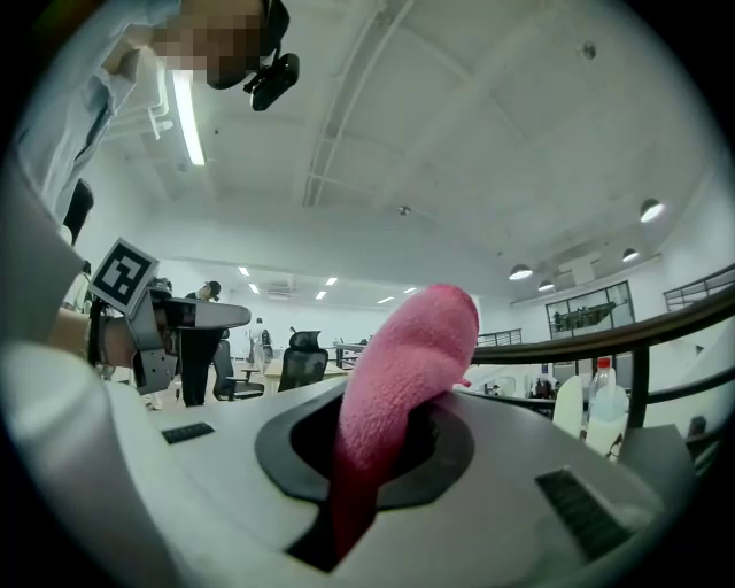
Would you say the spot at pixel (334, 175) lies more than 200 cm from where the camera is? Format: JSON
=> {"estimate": true}
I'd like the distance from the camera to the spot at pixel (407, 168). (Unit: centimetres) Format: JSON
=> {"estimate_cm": 231.9}
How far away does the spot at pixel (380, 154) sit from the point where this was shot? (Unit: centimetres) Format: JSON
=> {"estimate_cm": 211.6}
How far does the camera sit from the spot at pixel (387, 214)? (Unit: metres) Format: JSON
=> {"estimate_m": 3.403}
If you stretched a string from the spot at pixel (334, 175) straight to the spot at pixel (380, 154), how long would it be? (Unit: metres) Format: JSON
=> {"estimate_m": 0.779}
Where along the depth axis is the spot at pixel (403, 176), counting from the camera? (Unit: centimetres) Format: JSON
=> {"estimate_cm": 246.5}
